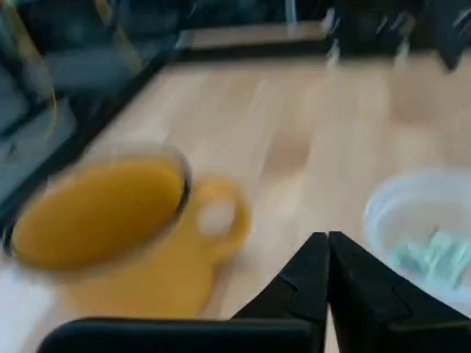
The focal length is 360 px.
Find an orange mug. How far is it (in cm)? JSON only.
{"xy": [103, 231], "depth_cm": 27.0}
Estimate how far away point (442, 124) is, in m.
0.419
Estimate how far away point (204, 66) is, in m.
0.646
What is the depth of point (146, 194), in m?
0.267
